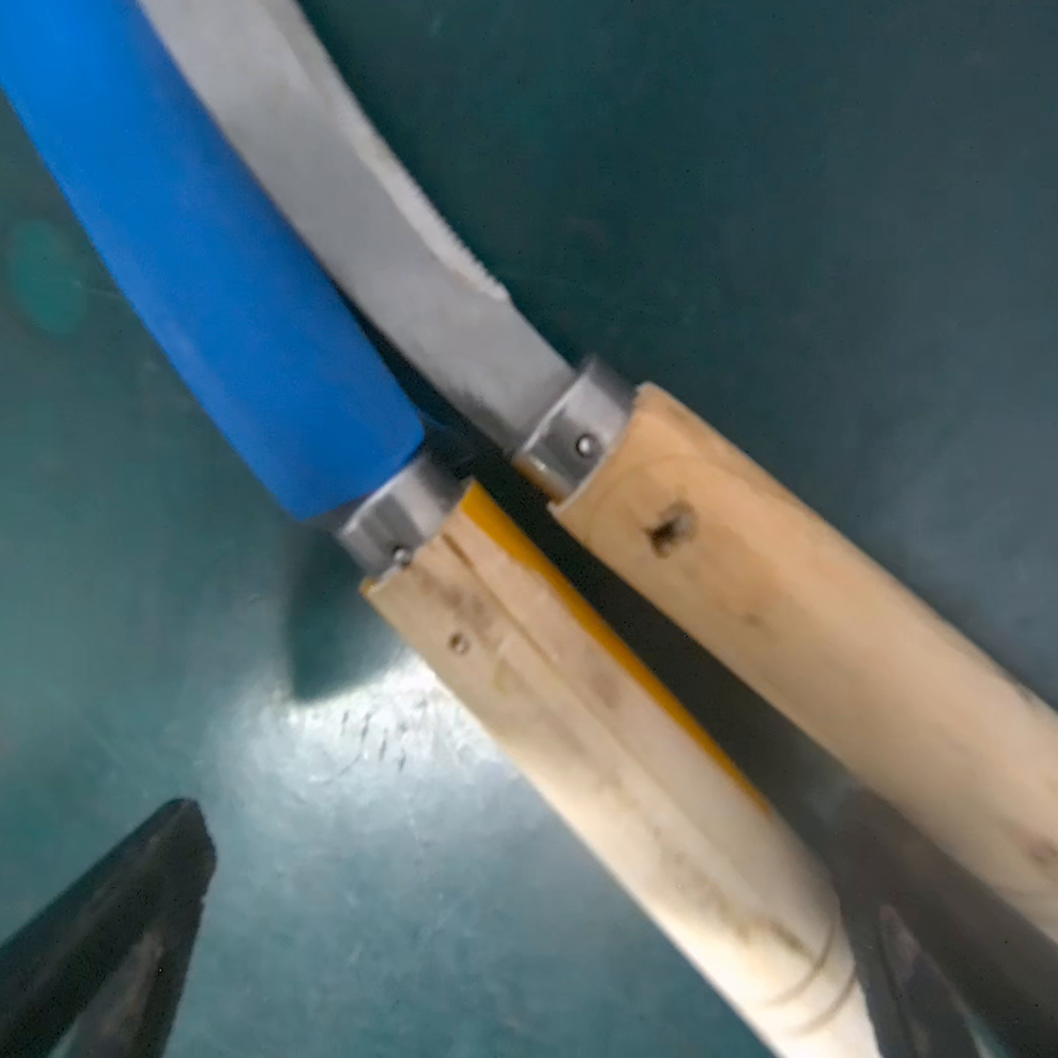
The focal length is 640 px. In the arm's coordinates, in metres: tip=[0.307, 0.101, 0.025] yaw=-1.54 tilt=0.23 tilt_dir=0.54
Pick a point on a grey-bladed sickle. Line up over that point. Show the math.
Grey-bladed sickle: pixel (330, 163)
Where the gripper would land: (507, 774)
Offset right in the picture ≈ -0.020 m
Offset up in the picture ≈ 0.088 m
Picture right, in the arm's axes = (cos(yaw), sin(yaw)) = (cos(-1.54), sin(-1.54)) = (0.031, -1.000)
Picture up, in the arm's axes = (-sin(yaw), cos(yaw)) = (1.000, 0.031)
Move = offset right · picture right + offset up · picture up = -0.020 · (0.031, -1.000) + 0.088 · (1.000, 0.031) = (0.087, 0.023) m
Goal = tip + move = (0.307, 0.101) + (0.087, 0.023) = (0.394, 0.124) m
Length of the move = √(0.087² + 0.023²) = 0.090 m
Already lined up (within 0.02 m)? 0.090 ≥ 0.02, so no
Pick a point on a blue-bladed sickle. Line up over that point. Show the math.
Blue-bladed sickle: pixel (189, 211)
Where the gripper would land: (507, 774)
Offset right in the picture ≈ -0.034 m
Offset up in the picture ≈ 0.082 m
Picture right, in the arm's axes = (cos(yaw), sin(yaw)) = (cos(-1.54), sin(-1.54)) = (0.031, -1.000)
Picture up, in the arm's axes = (-sin(yaw), cos(yaw)) = (1.000, 0.031)
Move = offset right · picture right + offset up · picture up = -0.034 · (0.031, -1.000) + 0.082 · (1.000, 0.031) = (0.081, 0.037) m
Goal = tip + move = (0.307, 0.101) + (0.081, 0.037) = (0.388, 0.138) m
Length of the move = √(0.081² + 0.037²) = 0.089 m
Already lined up (within 0.02 m)? 0.089 ≥ 0.02, so no
